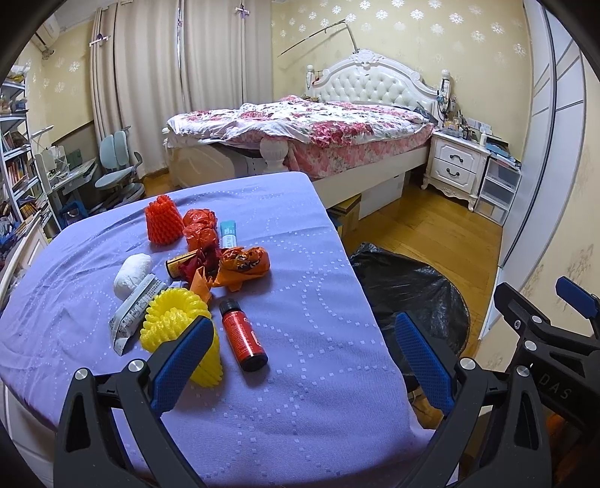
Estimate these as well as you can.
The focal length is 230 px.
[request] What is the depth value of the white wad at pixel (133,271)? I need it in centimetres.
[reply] Approximately 21.5 centimetres.
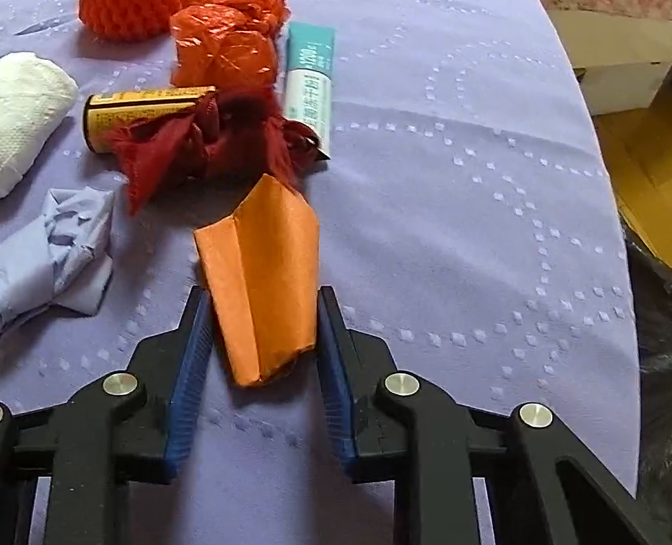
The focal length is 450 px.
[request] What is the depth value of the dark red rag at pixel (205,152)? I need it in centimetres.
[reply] Approximately 13.1 centimetres.
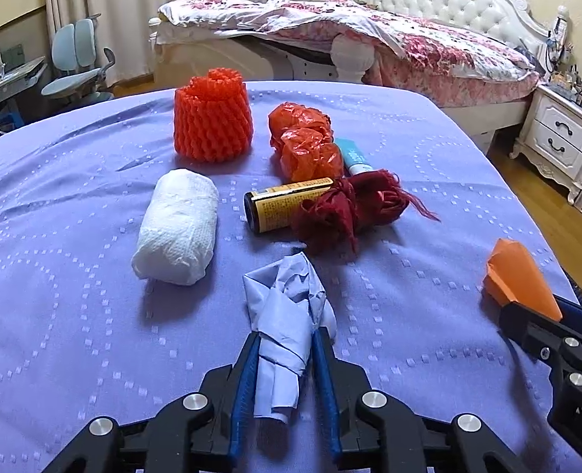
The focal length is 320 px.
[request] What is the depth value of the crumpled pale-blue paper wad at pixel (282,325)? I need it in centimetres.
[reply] Approximately 11.4 centimetres.
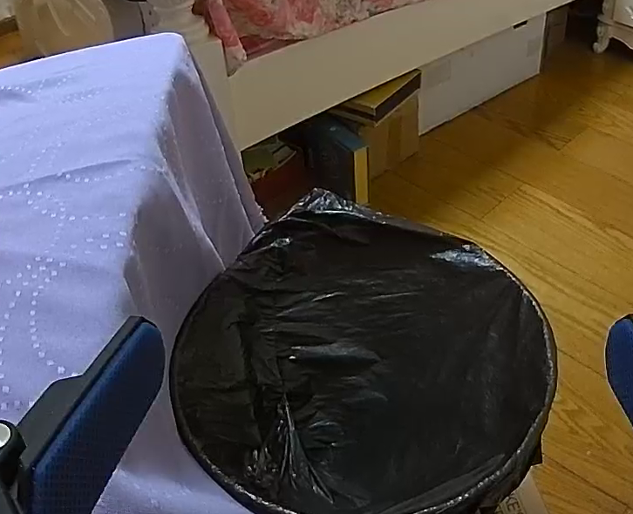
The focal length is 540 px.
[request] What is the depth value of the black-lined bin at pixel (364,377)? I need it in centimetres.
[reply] Approximately 44.2 centimetres.
